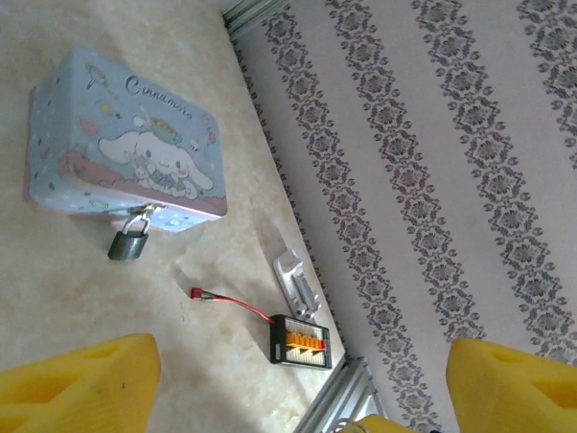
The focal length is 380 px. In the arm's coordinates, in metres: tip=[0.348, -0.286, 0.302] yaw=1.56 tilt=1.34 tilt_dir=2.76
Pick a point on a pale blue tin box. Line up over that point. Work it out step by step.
Pale blue tin box: pixel (118, 145)
Going straight down, the gripper lands: left of the image
Error right in the image ~ 0.009 m
Error up in the image ~ 0.217 m
Image right, in the arm's axes = (cos(yaw), sin(yaw)) = (cos(1.56), sin(1.56)) = (0.011, 1.000)
Image up, in the arm's axes = (-sin(yaw), cos(yaw)) = (-1.000, 0.011)
Move = error right * image right + error up * image up = 0.009 * (0.011, 1.000) + 0.217 * (-1.000, 0.011) = (-0.217, 0.011) m
Target = tip + move = (0.348, -0.286) + (-0.217, 0.011) = (0.131, -0.275) m
Distance to move = sqrt((-0.217)**2 + 0.011**2) = 0.217 m
Already lined up (within 0.02 m)? 0.217 >= 0.02, so no
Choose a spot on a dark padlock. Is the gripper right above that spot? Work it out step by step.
Dark padlock: pixel (128, 242)
Going straight down, the gripper lands: left of the image
Error right in the image ~ 0.075 m
Error up in the image ~ 0.176 m
Image right, in the arm's axes = (cos(yaw), sin(yaw)) = (cos(1.56), sin(1.56)) = (0.011, 1.000)
Image up, in the arm's axes = (-sin(yaw), cos(yaw)) = (-1.000, 0.011)
Move = error right * image right + error up * image up = 0.075 * (0.011, 1.000) + 0.176 * (-1.000, 0.011) = (-0.175, 0.077) m
Target = tip + move = (0.348, -0.286) + (-0.175, 0.077) = (0.173, -0.209) m
Distance to move = sqrt((-0.175)**2 + 0.077**2) = 0.191 m
Lined up (within 0.02 m)? 0.191 >= 0.02, so no
